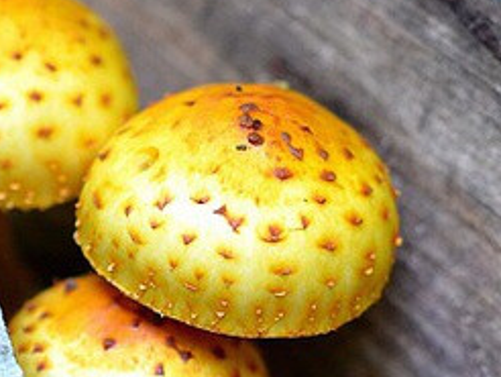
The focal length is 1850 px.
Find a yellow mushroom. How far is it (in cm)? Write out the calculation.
Pixel: (243, 210)
Edges: (84, 186), (398, 235)
Size in pixels = sqrt((398 - 84)^2 + (235 - 186)^2) = 318 px
Actual size: about 5.4 cm
Distance from the camera = focal length * actual size / size in pixels = 1850 * 5.4 / 318 = 31.4 cm
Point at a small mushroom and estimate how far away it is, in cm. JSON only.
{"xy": [7, 98], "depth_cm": 32.9}
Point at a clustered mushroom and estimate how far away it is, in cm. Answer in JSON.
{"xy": [192, 314], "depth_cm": 31.5}
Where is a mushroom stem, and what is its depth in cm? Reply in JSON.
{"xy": [1, 255], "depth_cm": 38.7}
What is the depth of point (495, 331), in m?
0.338
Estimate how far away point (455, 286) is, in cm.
34.4
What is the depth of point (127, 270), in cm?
31.8
